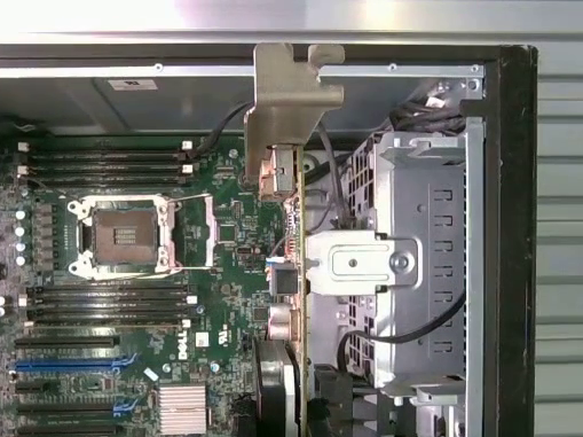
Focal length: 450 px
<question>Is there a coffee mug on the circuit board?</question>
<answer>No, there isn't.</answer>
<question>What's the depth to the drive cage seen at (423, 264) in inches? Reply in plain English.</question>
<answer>The camera depth at the drive cage seen at (423, 264) is 13 inches.</answer>
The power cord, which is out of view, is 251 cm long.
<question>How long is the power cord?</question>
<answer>251 cm</answer>
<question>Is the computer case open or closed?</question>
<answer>The computer case is open, with its inside parts exposed.</answer>
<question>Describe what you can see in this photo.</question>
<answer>The photo looks down on the parts of a desktop computer. A green circuit board with a processor socket and long black slots is on the left, and a grey metal cage is on the right. A circuit card with a metal bracket is seen edge-on between them.</answer>
